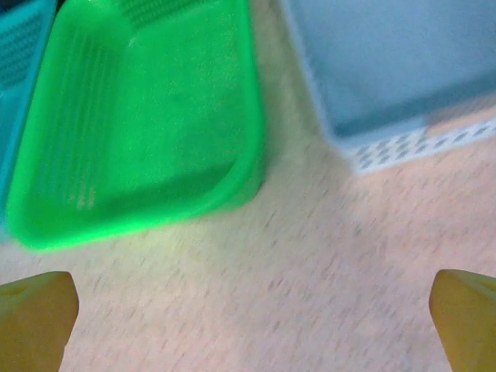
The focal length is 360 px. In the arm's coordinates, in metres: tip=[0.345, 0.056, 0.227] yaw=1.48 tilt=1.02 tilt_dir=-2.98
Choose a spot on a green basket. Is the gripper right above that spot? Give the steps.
Green basket: at (143, 135)
Going straight down, the gripper lands at: (360, 332)
Gap right in the image ≈ -0.226 m
Gap up in the image ≈ 0.223 m
Image right, in the arm's axes = (cos(yaw), sin(yaw)) = (cos(1.48), sin(1.48)) = (0.091, 0.996)
Image up, in the arm's axes = (-sin(yaw), cos(yaw)) = (-0.996, 0.091)
Move = gap right * image right + gap up * image up = -0.226 * (0.091, 0.996) + 0.223 * (-0.996, 0.091) = (-0.243, -0.205) m
Target = tip + move = (0.345, 0.056) + (-0.243, -0.205) = (0.102, -0.149) m
Distance to move = sqrt((-0.243)^2 + (-0.205)^2) = 0.318 m
Lined up (within 0.02 m)? 0.318 >= 0.02, so no
